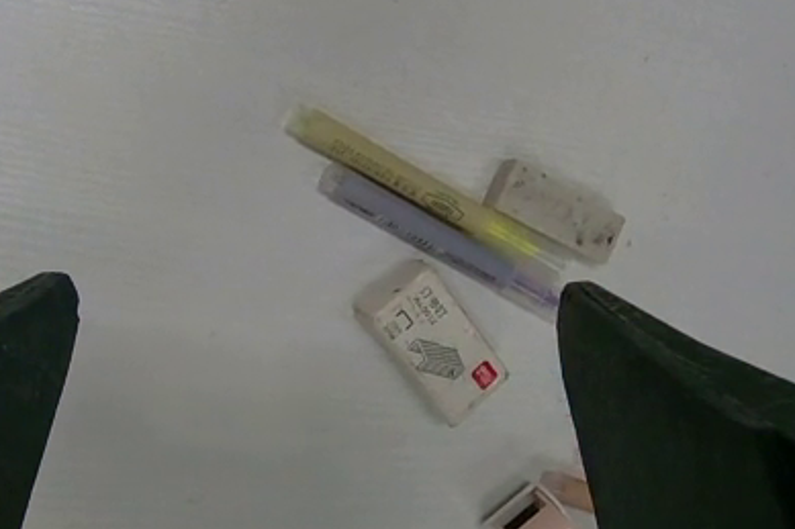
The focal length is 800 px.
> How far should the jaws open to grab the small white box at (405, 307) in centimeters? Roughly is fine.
My estimate is 3 centimeters.
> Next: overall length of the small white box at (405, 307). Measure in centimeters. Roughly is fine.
6 centimeters end to end.
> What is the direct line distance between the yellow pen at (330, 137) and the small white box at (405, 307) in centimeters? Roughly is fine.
About 6 centimeters, straight-line.
